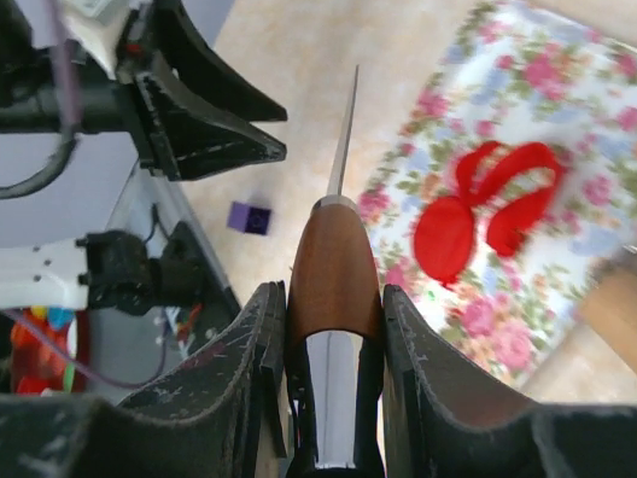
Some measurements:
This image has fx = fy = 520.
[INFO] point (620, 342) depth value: 28.4 centimetres
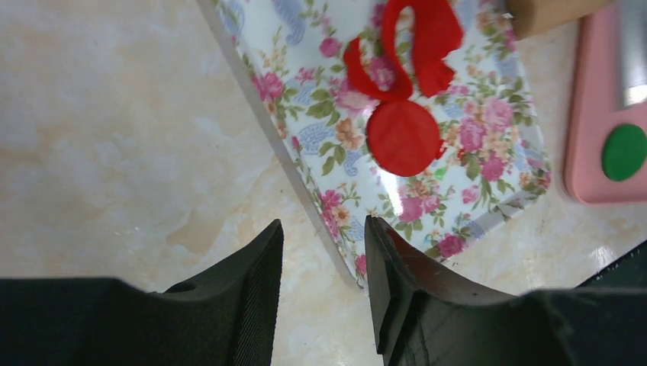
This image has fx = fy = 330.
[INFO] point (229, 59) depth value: 22.8 centimetres
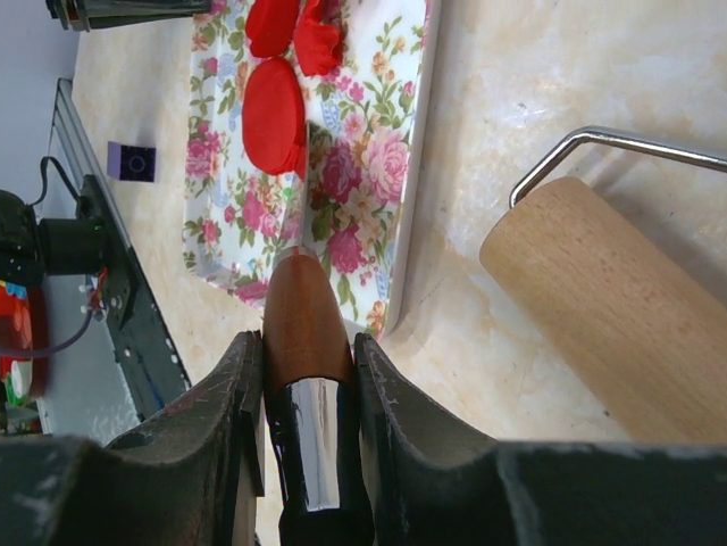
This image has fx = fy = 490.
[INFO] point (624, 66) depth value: 16.2 centimetres
